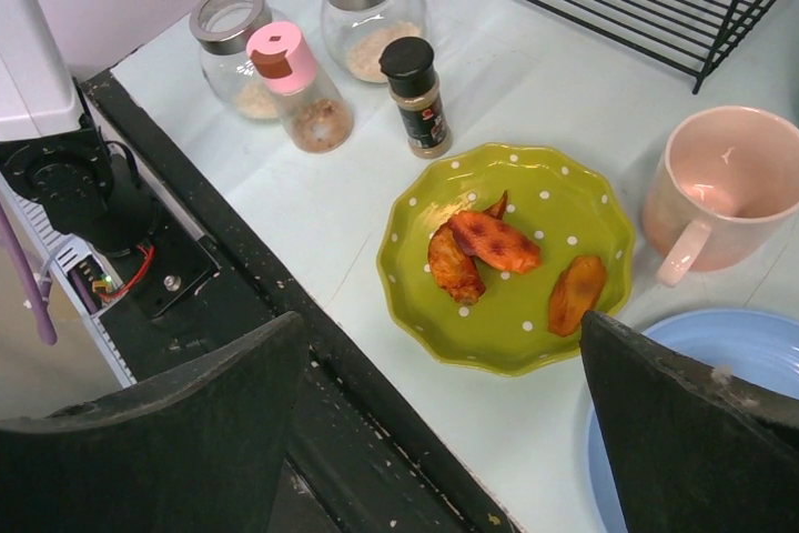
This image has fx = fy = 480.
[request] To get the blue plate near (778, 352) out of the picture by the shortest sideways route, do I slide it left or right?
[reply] right
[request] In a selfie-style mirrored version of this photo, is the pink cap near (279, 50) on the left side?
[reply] no
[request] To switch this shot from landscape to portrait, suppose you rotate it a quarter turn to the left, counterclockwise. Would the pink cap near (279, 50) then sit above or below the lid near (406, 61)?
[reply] below
